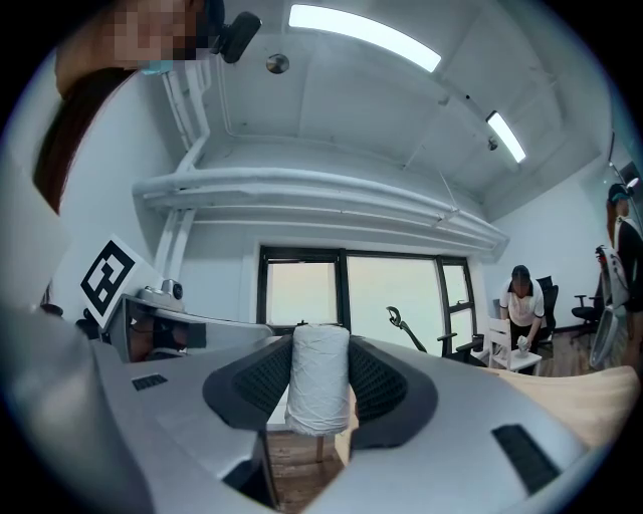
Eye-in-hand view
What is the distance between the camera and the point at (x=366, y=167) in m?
1.83 m
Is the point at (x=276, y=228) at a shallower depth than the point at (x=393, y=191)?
no
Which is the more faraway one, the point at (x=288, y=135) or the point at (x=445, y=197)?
the point at (x=445, y=197)
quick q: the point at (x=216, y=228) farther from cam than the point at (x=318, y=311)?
no
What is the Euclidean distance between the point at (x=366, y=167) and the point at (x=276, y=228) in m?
1.46 m
